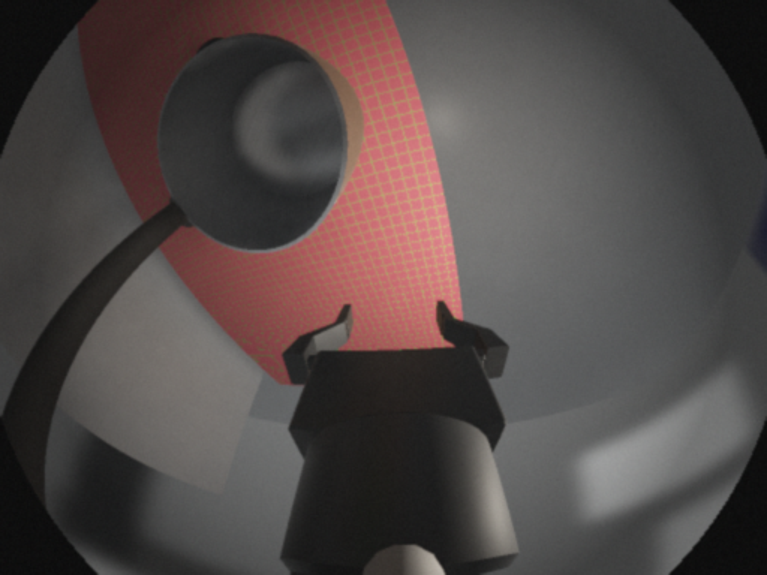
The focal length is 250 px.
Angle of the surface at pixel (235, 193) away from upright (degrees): 6
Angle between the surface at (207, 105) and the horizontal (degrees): 85
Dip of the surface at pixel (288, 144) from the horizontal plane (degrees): 0
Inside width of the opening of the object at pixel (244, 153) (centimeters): 24.4
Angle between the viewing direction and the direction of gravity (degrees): 42
